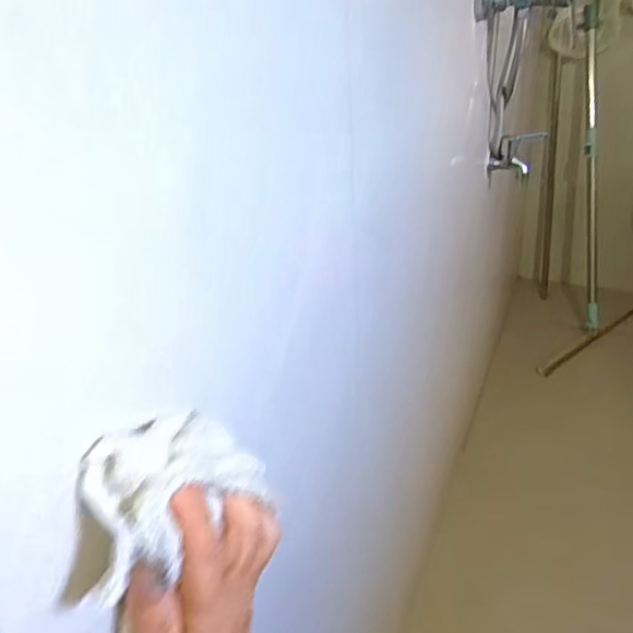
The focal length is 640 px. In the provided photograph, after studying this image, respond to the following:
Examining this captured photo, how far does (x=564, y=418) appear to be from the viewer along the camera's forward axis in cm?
158.4

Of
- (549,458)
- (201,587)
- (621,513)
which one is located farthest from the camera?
(549,458)

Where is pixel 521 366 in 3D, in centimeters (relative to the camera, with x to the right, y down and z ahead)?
(53.7, 13.0, 167.7)

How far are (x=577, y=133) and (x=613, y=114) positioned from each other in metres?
0.126

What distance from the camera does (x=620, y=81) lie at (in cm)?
163.9

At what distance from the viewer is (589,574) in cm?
149.1

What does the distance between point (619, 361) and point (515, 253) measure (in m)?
0.517

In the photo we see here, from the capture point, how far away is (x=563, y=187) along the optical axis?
5.748ft

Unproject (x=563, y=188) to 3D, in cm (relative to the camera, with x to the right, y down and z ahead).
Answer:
(67.8, -35.2, 175.3)

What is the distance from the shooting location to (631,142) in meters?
1.643

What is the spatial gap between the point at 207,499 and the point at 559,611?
1518 mm

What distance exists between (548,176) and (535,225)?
14.5cm

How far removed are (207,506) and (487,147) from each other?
36.85 inches

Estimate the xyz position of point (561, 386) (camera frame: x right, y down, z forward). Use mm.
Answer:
(613, 176, 1601)

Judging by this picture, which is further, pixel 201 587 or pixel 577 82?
pixel 577 82

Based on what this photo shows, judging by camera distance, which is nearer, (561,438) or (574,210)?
(561,438)

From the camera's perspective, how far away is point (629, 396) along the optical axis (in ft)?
4.820

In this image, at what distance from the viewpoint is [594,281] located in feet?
5.411

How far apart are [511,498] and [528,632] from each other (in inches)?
12.49

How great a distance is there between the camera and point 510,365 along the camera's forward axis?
5.586ft

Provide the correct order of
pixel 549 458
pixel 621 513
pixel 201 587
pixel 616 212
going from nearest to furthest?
pixel 201 587
pixel 621 513
pixel 549 458
pixel 616 212

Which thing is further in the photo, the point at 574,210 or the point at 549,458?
the point at 574,210

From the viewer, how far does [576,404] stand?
1567 millimetres
